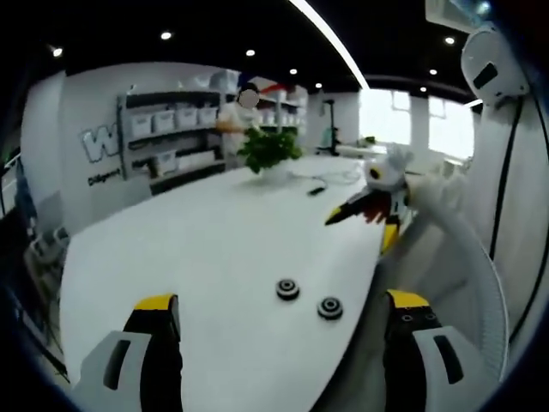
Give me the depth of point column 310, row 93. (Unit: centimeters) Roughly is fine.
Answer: It's about 458 cm away.
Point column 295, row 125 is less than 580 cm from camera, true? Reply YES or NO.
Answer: YES
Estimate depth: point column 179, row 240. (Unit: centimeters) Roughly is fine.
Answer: Point column 179, row 240 sits about 50 cm away.
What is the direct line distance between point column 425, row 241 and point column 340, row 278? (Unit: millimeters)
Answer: Just about 187 mm.
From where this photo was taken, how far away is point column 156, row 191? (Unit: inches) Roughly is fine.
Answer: Its depth is about 87 in.
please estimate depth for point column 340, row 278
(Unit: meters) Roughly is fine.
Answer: I'd estimate 0.34 m.
